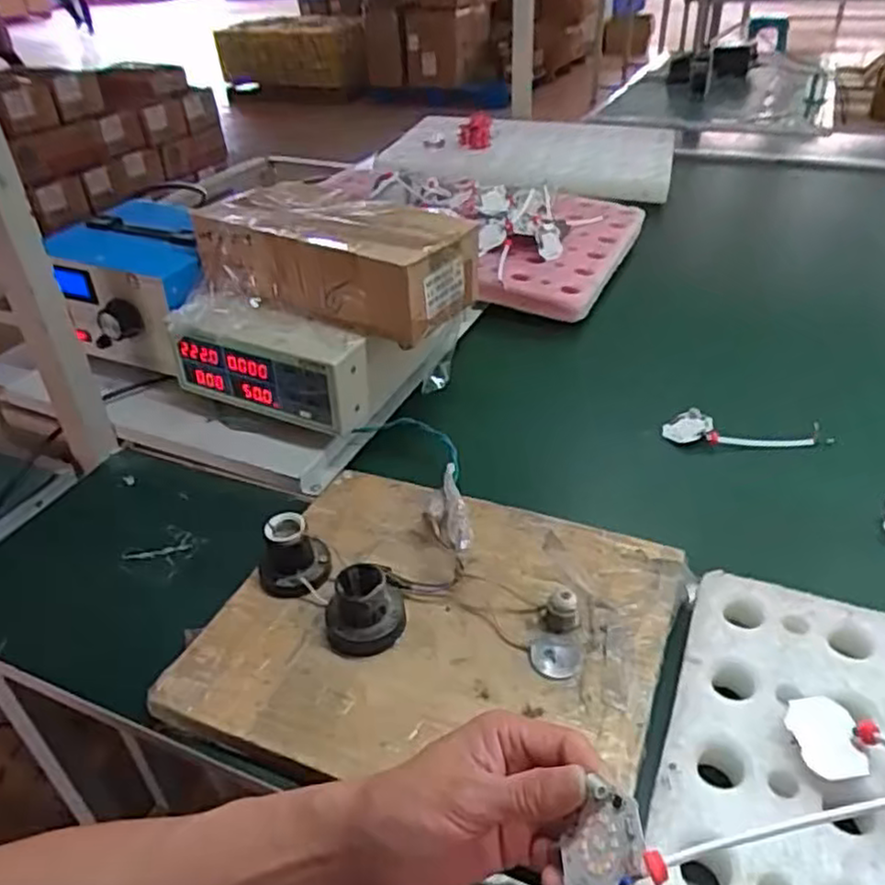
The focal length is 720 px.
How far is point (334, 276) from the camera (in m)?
0.713
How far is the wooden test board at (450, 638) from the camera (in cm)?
54.1
